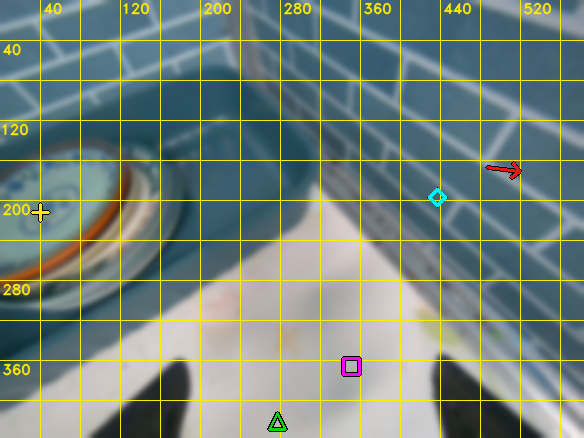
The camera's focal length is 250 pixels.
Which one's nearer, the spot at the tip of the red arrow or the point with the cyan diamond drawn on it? The spot at the tip of the red arrow
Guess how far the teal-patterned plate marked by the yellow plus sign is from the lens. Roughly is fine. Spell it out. Ten inches
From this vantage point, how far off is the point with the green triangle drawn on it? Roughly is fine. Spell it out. Seven inches
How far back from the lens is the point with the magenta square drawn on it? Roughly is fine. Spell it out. Eight inches
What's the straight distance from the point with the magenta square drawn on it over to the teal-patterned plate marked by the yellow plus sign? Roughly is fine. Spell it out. Thirteen inches
